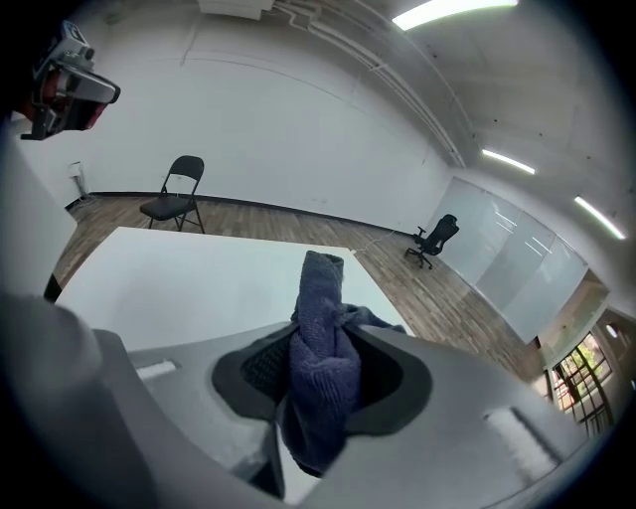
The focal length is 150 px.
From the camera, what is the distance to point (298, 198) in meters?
2.553

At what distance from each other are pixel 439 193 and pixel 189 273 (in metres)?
5.081

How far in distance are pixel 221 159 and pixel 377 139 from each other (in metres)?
2.644

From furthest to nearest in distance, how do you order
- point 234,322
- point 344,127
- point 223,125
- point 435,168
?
point 435,168 → point 344,127 → point 223,125 → point 234,322

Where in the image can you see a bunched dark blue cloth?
(321,297)

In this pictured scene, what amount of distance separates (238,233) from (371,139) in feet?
8.690

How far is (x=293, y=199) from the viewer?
8.334ft

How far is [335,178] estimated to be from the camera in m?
2.528

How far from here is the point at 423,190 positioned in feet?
10.598

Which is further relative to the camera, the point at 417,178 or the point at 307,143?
the point at 417,178

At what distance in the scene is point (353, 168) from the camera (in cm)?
250.2

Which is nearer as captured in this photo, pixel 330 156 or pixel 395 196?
pixel 330 156

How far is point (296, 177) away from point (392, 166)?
6.368ft

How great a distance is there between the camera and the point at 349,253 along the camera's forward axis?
0.420m

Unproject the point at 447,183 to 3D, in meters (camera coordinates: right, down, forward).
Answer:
(3.501, -1.907, 3.245)

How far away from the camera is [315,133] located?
1.994 meters

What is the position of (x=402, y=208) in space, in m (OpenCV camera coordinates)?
(2.002, -1.077, 3.383)

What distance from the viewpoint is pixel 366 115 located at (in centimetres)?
197.1
